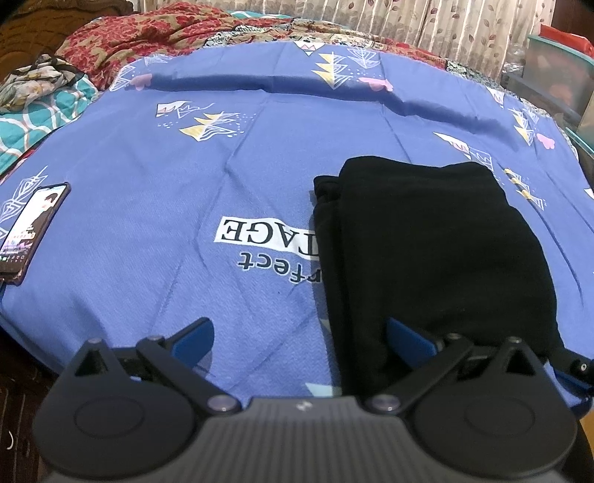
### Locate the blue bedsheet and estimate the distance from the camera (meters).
[223, 178], 0.287 m

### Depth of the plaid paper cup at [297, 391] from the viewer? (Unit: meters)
I'd need a view that shows the plaid paper cup, and this one doesn't.

